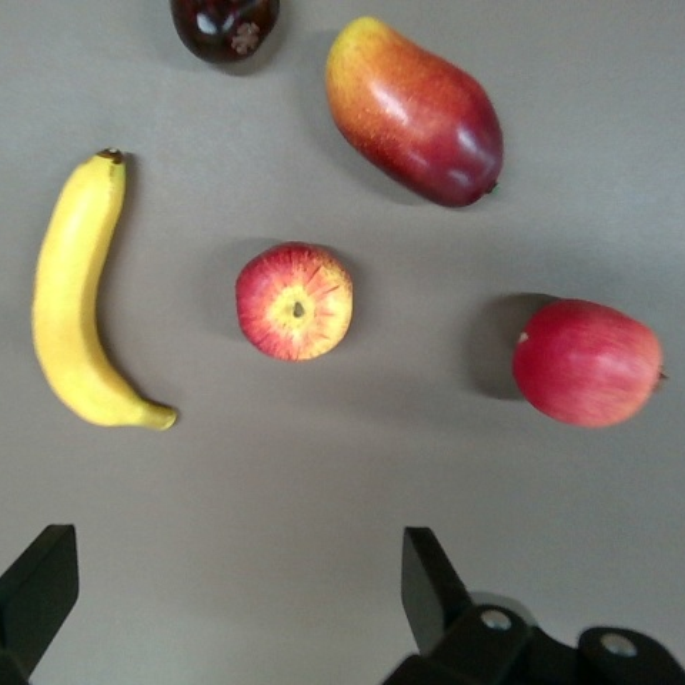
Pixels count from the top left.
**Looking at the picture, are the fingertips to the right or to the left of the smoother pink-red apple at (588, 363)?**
left

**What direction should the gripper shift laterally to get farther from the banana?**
right

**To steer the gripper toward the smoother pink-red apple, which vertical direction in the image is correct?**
up

